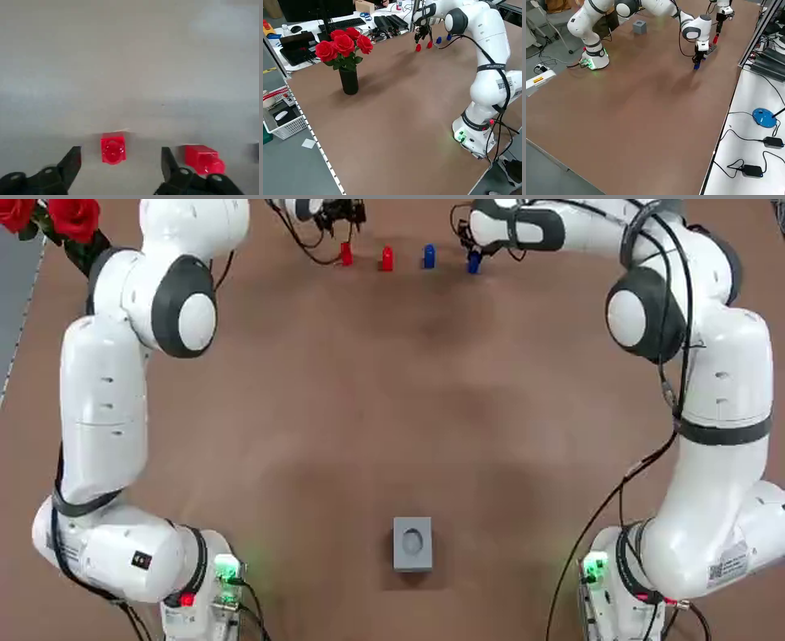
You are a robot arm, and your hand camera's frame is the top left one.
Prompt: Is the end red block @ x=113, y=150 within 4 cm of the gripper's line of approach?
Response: Yes

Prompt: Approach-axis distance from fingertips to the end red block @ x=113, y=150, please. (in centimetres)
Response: Still 3.7 cm.

